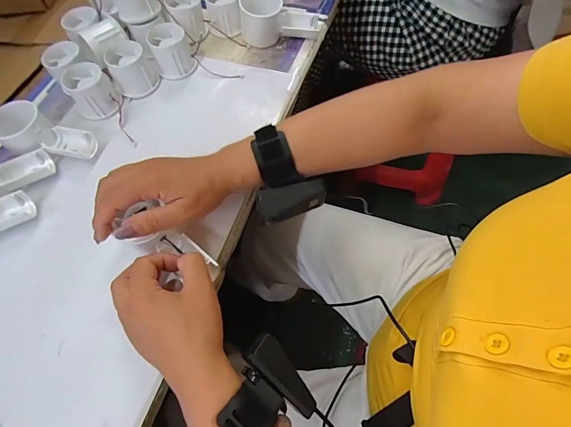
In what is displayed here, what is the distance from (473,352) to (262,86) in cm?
40.0

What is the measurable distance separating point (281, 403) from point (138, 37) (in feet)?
1.627

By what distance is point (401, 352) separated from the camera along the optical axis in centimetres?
32.2

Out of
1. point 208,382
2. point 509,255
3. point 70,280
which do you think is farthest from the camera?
point 70,280

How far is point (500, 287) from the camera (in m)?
0.210

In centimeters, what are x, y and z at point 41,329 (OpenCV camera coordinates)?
(-24.3, 11.5, 33.9)

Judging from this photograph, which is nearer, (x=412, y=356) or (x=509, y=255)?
(x=509, y=255)

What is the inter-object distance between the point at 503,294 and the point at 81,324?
367 mm

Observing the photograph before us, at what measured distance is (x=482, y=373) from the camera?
19.4 centimetres

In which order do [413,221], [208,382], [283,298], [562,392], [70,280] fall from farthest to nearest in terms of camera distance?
[413,221]
[283,298]
[70,280]
[208,382]
[562,392]

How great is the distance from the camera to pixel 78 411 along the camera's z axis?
0.306 metres

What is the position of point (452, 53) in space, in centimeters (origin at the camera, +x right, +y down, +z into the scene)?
(34.2, -32.9, 69.9)

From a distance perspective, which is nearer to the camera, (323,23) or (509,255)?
(509,255)

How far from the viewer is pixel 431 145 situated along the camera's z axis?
330 millimetres

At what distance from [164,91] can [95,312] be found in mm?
308

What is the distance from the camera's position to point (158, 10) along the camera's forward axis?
46.6 cm

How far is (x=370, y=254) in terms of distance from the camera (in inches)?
21.31

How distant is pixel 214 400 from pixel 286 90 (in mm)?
381

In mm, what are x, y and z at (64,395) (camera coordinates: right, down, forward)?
(-203, 167, 313)

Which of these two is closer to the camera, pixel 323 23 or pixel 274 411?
pixel 274 411

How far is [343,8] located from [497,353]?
74.6 cm

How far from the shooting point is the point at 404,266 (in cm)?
47.3

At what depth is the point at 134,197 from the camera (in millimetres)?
303
